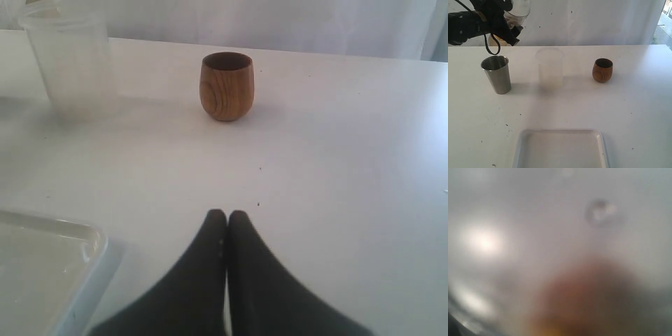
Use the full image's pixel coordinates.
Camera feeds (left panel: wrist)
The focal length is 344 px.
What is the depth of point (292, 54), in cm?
73.8
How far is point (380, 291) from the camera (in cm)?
28.9
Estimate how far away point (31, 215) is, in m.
0.349
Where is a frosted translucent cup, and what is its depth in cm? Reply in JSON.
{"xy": [70, 63], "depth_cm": 46.6}
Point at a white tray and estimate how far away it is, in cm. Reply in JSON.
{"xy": [42, 273], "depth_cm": 29.7}
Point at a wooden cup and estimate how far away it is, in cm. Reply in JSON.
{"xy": [227, 85], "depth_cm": 47.0}
